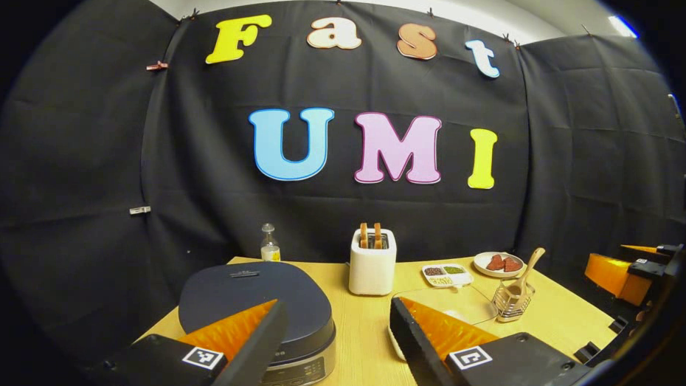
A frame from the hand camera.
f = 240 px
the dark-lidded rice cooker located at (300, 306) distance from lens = 0.298 metres
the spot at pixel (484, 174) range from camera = 0.893 metres
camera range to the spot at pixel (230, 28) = 0.788 metres
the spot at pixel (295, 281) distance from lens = 0.374 metres
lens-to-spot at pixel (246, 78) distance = 0.838 metres
